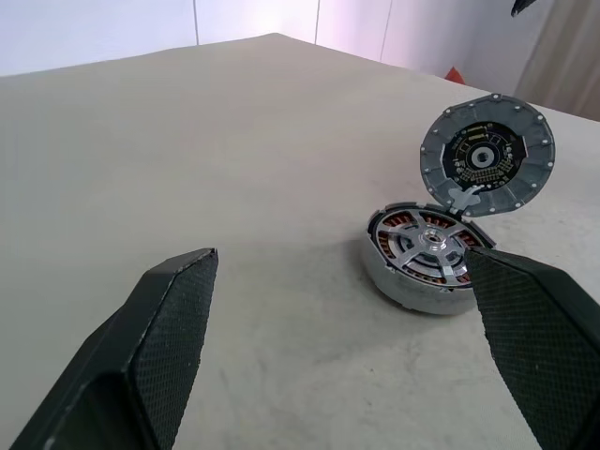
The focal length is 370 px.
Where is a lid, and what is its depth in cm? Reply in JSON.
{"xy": [488, 150], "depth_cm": 23.2}
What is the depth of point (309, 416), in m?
0.177
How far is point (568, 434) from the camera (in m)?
0.064
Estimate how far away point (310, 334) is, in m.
0.215
